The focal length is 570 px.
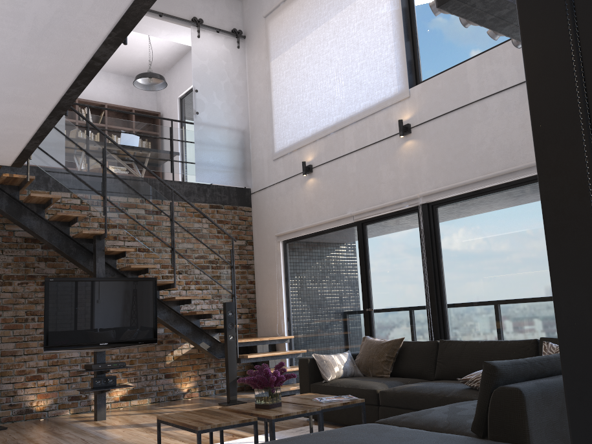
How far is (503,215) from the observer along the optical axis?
17.2 feet

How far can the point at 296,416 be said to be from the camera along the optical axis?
3.64 metres

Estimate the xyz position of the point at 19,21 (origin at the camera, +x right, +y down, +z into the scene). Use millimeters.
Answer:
(-1545, -1117, 3222)

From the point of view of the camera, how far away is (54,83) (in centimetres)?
403

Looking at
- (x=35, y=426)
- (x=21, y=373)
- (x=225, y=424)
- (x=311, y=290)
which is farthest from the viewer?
(x=311, y=290)

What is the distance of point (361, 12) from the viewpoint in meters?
6.84

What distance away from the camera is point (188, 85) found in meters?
10.7

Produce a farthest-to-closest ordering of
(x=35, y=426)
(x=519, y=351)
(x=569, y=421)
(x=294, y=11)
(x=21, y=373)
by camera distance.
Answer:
(x=294, y=11), (x=21, y=373), (x=35, y=426), (x=519, y=351), (x=569, y=421)

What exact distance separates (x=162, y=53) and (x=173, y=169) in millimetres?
3704

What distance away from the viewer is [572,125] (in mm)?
951

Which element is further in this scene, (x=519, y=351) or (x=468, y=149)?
(x=468, y=149)

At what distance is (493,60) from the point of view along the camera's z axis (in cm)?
532

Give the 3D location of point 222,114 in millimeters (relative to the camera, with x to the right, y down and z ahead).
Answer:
(-1094, -1587, 8543)

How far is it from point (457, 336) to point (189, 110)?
23.1 feet

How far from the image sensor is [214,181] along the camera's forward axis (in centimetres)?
826

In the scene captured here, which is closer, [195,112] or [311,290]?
[311,290]

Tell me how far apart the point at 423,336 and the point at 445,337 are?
0.99 ft

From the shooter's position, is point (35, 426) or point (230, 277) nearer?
point (35, 426)

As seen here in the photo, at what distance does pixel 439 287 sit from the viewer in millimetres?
5735

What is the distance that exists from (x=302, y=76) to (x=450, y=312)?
12.5ft

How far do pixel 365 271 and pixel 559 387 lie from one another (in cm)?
400

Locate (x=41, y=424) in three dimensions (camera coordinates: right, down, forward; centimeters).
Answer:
(-272, 216, 607)

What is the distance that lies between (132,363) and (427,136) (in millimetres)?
4504
